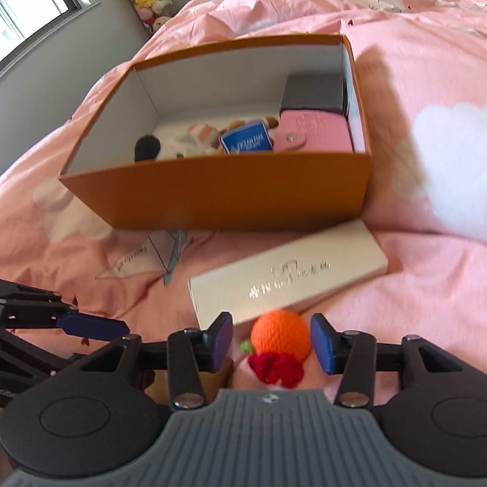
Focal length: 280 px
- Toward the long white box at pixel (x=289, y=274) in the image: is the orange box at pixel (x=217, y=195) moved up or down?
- Down.
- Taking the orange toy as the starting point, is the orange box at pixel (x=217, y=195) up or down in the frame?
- Up.
